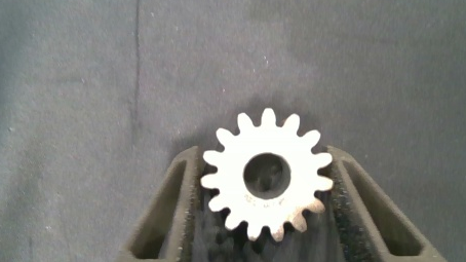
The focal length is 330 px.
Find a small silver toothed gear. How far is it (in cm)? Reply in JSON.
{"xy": [268, 150], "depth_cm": 10.2}
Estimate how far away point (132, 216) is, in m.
0.133
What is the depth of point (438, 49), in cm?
12.3
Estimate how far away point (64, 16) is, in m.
0.129
